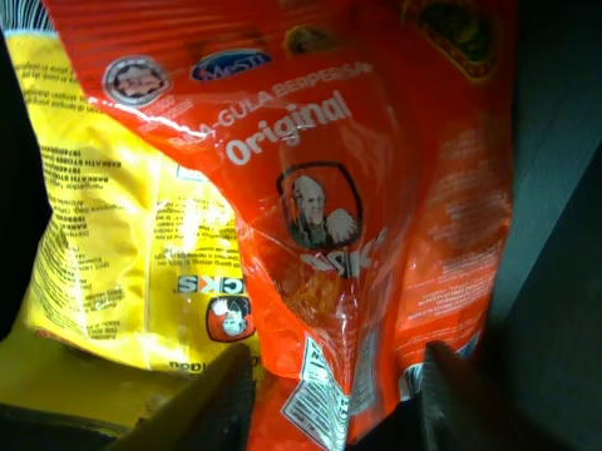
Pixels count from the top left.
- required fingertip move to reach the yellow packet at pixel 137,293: 6 cm to the left, then 0 cm up, then 3 cm forward.
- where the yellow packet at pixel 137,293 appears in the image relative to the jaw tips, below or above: Above.
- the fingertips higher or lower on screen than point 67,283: Lower.
